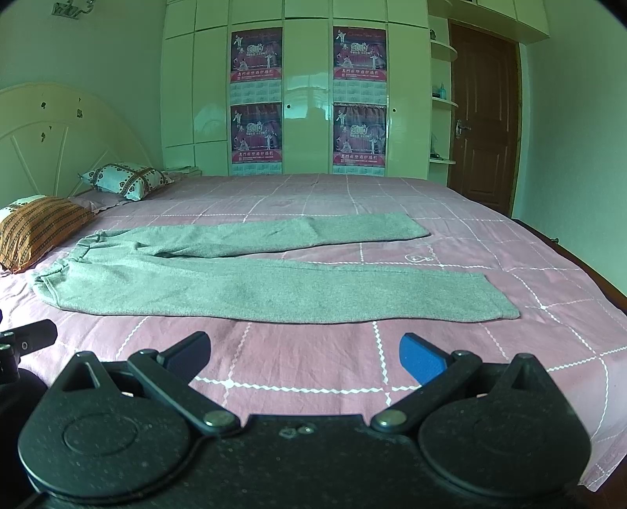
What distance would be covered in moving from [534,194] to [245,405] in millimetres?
3113

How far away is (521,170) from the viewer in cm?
229.4

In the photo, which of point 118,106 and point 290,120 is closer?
point 118,106

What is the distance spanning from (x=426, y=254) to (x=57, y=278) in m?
0.76

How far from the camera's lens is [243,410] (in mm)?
237

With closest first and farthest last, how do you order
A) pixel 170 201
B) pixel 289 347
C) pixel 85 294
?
pixel 289 347, pixel 85 294, pixel 170 201

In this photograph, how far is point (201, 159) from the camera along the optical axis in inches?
80.86

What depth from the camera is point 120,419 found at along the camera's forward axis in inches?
1.93

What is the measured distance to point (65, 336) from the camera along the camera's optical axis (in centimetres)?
30.0

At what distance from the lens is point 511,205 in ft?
8.20

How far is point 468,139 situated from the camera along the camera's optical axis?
2267mm

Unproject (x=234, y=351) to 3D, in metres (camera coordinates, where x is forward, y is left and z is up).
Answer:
(0.307, 0.082, -0.091)

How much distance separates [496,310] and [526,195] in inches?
113.53

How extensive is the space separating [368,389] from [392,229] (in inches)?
20.67

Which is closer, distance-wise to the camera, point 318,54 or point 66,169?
point 66,169

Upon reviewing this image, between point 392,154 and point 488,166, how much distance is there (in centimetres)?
120.2

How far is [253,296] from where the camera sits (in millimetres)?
412

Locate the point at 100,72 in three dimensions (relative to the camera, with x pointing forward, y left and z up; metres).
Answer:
(1.074, 1.202, 1.128)

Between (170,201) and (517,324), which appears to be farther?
(170,201)

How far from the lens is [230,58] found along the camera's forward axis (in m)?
1.69

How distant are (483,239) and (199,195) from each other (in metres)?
1.00

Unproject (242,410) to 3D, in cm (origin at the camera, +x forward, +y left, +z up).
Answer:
(23.7, 5.9, -12.7)

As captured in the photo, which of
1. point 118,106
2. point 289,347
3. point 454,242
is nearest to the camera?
point 289,347
